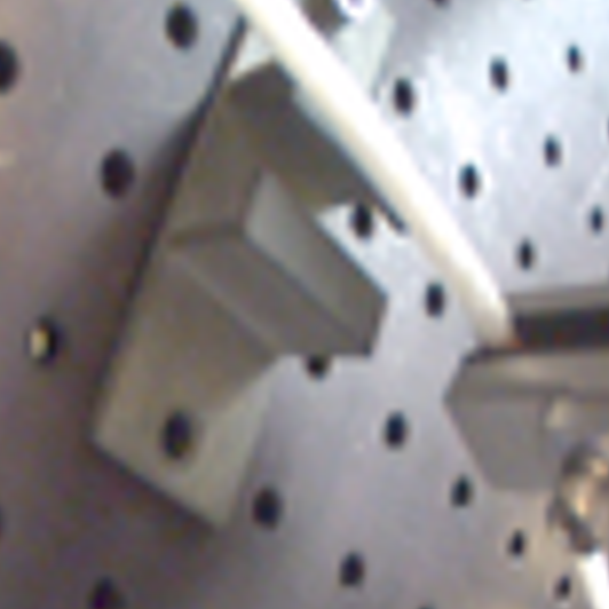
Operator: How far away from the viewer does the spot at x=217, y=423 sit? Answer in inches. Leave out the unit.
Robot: 5.7
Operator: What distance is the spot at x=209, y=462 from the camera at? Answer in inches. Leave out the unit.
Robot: 5.7
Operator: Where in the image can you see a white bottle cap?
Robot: white bottle cap not found
